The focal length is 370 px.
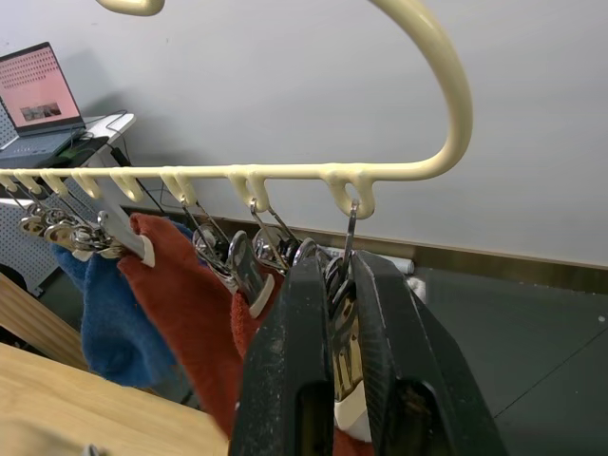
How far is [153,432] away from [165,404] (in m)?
0.027

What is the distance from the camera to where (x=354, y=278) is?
9.3cm

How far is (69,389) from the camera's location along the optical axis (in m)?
0.422

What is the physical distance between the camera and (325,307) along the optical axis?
0.243 ft

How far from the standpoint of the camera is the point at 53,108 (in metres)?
1.171

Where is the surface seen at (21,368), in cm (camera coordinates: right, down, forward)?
(-36.3, 18.2, 47.4)

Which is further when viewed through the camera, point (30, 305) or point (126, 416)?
point (30, 305)

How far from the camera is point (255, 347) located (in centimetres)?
6.7

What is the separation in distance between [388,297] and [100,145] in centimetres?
113.1

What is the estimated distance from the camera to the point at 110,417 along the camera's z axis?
382mm

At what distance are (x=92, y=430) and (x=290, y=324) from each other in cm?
42.0

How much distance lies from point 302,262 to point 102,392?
0.423 meters

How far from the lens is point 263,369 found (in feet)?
0.206

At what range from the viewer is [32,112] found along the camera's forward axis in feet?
4.021

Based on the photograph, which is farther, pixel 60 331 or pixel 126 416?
pixel 60 331

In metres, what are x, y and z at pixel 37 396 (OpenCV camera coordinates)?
(-0.311, 0.199, 0.431)

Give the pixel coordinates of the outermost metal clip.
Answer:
(342,328)
